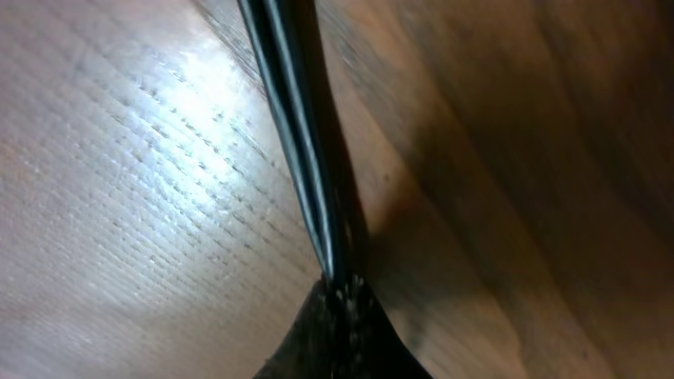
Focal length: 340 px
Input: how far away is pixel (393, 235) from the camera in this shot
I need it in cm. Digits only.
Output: 8.4
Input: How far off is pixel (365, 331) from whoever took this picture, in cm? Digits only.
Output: 6.4
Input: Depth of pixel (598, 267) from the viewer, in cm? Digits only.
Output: 8.0
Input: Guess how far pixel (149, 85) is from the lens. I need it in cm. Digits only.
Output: 7.3
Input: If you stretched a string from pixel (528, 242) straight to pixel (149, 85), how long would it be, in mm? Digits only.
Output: 92
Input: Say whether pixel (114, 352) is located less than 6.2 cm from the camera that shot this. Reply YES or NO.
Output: NO
